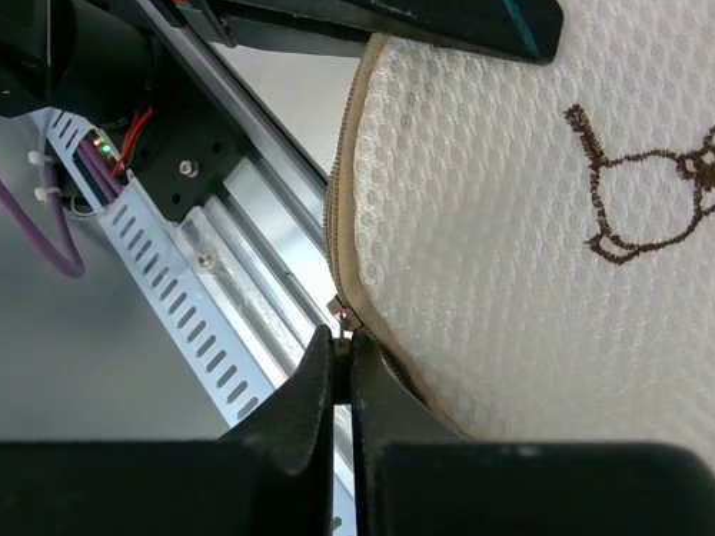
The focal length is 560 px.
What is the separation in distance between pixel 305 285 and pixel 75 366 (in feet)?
0.623

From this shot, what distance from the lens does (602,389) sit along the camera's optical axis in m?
0.139

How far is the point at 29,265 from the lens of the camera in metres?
0.401

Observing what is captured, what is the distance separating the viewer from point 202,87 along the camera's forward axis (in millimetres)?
325

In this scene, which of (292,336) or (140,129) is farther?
(140,129)

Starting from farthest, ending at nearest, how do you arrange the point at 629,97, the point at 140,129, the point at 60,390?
the point at 60,390, the point at 140,129, the point at 629,97

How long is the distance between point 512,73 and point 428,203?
0.120 feet

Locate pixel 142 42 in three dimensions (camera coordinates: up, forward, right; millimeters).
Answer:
(135, 329, -128)

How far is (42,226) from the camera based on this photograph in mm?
394

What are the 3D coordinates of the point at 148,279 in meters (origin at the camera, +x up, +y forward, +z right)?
(-0.007, 0.347, -0.131)

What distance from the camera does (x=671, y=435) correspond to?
136 mm

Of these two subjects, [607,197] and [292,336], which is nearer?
[607,197]

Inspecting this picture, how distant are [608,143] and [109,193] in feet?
1.064

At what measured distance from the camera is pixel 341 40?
0.136 m

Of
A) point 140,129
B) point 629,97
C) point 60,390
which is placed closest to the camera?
point 629,97

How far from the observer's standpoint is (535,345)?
0.140 metres

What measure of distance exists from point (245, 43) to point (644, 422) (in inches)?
5.68

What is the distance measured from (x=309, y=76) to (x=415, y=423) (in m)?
0.253

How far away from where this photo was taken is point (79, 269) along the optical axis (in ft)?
1.220

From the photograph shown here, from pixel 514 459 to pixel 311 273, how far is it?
0.871 ft

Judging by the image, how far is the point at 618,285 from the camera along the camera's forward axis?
136 mm

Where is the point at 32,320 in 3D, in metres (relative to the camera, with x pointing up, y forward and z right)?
(-0.038, 0.397, -0.234)

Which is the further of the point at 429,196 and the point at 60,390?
the point at 60,390
